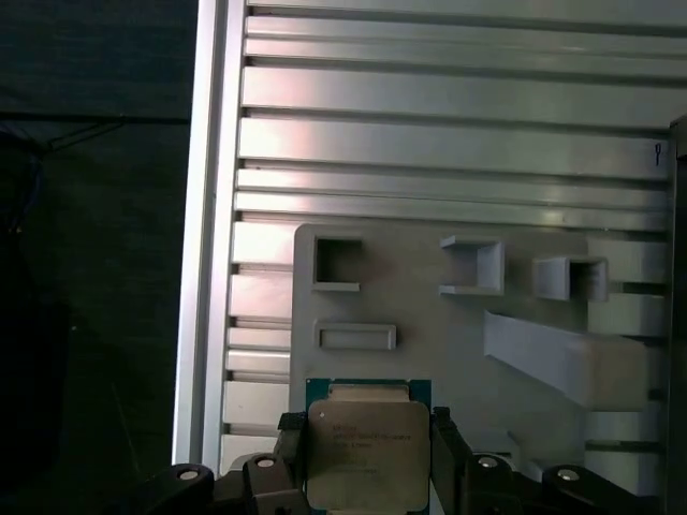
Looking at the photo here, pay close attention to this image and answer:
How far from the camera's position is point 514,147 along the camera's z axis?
0.323 metres

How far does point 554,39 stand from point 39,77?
141.6 centimetres

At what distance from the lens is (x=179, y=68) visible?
3.988 feet

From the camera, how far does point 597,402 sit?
0.171 m

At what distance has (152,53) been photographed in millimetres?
1218

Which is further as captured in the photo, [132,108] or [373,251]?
[132,108]

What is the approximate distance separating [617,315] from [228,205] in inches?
12.03

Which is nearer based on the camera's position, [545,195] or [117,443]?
[545,195]

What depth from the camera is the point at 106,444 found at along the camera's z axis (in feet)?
3.815

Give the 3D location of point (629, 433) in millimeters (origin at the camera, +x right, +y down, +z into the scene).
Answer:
(216, 129, 316)

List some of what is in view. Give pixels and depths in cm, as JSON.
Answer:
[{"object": "cpu", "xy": [367, 452], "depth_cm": 14.8}, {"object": "grey fixture", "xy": [429, 343], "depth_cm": 31.1}]

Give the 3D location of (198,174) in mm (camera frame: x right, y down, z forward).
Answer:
(-109, -66, 322)

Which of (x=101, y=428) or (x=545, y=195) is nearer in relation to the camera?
(x=545, y=195)

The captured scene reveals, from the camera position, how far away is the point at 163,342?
3.845 feet

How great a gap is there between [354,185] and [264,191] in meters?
0.069

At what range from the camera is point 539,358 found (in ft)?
0.744

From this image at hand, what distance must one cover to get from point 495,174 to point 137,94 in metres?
1.207

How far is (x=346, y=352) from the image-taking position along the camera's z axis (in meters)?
0.310
